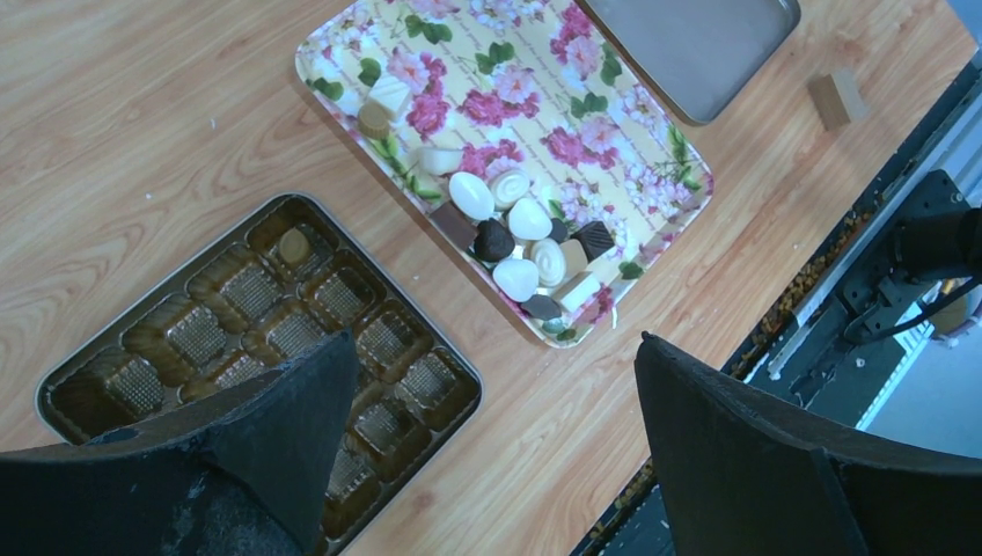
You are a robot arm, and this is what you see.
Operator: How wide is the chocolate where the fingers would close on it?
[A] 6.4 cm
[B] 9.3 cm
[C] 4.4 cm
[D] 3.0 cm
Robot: [D]
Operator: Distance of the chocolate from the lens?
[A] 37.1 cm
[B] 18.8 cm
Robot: [A]
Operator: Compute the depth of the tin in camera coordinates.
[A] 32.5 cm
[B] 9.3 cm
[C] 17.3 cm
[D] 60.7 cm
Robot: [A]
